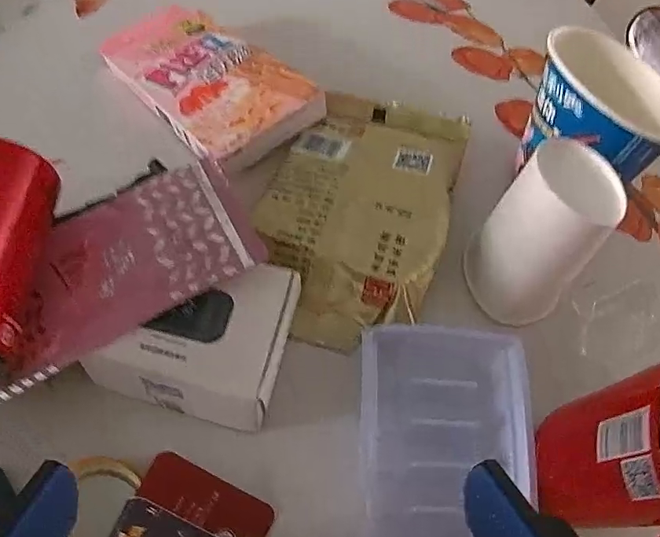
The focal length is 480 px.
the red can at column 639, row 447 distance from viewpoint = 149 mm.
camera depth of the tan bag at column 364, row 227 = 259 mm.
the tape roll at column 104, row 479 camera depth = 194 mm.
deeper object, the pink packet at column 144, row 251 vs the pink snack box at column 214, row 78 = The pink snack box.
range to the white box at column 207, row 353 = 198 mm.
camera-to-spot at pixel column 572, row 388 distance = 248 mm.
